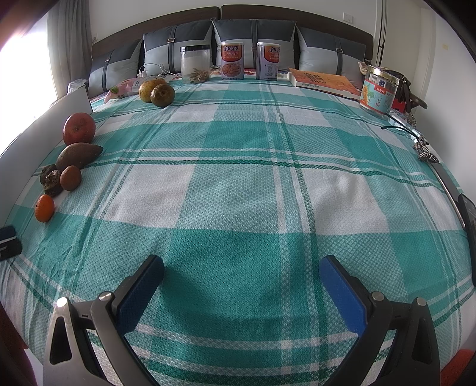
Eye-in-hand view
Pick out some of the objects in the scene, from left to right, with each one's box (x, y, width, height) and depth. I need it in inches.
yellow brown fruit: [139, 78, 27, 25]; 11.8 in
yellow brown fruit: [151, 84, 24, 24]; 10.7 in
white cylindrical can: [221, 41, 24, 39]; 14.1 in
white cylindrical can: [256, 42, 24, 39]; 15.2 in
orange book: [288, 68, 73, 32]; 15.3 in

